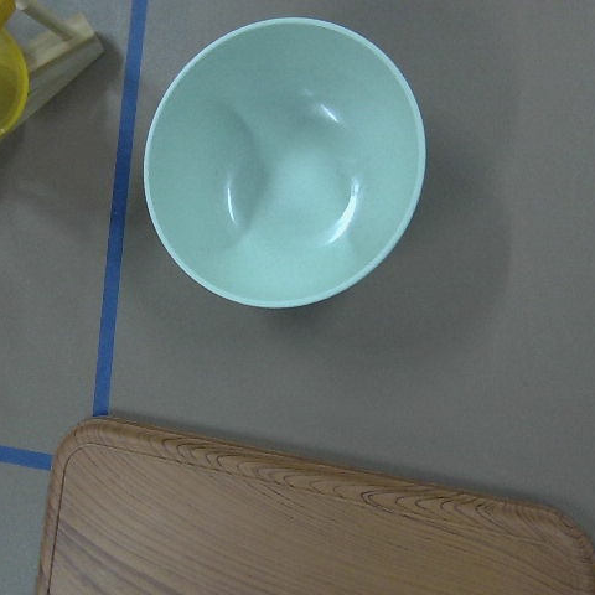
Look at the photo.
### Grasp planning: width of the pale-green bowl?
13.4 centimeters

